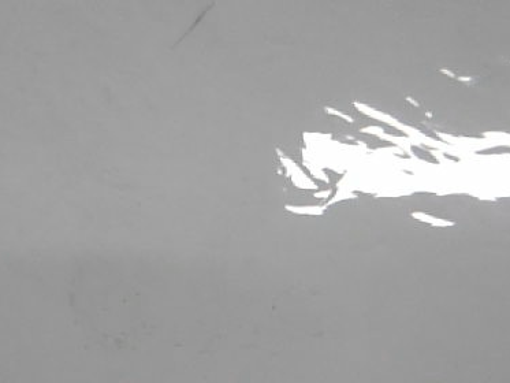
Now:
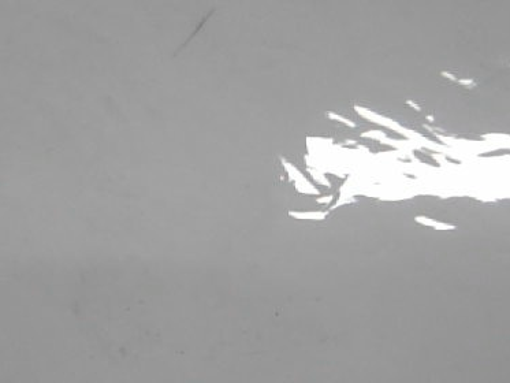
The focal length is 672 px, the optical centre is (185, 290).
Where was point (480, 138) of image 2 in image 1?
[479, 136]
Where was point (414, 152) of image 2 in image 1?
[413, 148]
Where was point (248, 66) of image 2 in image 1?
[248, 59]
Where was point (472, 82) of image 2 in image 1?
[471, 80]
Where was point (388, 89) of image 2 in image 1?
[388, 85]
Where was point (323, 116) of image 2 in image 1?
[321, 112]
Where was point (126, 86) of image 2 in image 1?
[126, 78]
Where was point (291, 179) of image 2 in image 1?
[289, 174]
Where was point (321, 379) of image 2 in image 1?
[317, 373]
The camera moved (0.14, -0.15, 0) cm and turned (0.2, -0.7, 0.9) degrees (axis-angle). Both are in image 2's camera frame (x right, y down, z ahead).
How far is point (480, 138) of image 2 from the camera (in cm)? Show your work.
Same point in image 1: (479, 136)
Lens distortion: small
Corrected for the turn = (479, 136) rotated by (-0.2, 0.7, -0.9) degrees = (486, 133)
Disparity in x = 486 - 480 = 6 px, too small to triangulate
Estimated depth ≈ 18.2 cm
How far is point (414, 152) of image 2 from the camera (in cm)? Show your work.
Same point in image 1: (413, 148)
Lens distortion: small
Corrected for the turn = (413, 148) rotated by (-0.2, 0.7, -0.9) degrees = (420, 146)
Disparity in x = 420 - 414 = 6 px, too small to triangulate
Estimated depth ≈ 18.4 cm
